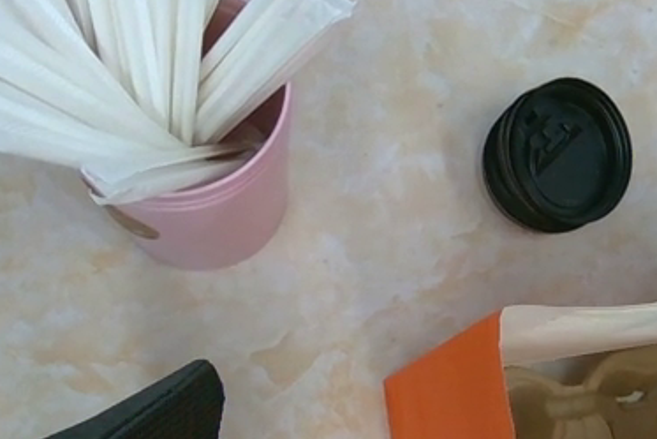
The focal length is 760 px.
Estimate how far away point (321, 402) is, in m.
0.47
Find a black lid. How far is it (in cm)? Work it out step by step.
Position in the image: (561, 136)
Endpoints: (487, 188), (625, 129)
Size in pixels = sqrt((625 - 487)^2 + (188 - 129)^2) = 150 px
Physical size: about 10.0 cm
Depth = focal length * physical size / size in pixels = 760 * 10.0 / 150 = 50.7 cm
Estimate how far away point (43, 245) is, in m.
0.45
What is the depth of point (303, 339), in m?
0.47
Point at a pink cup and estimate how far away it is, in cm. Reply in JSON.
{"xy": [201, 228], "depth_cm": 37.9}
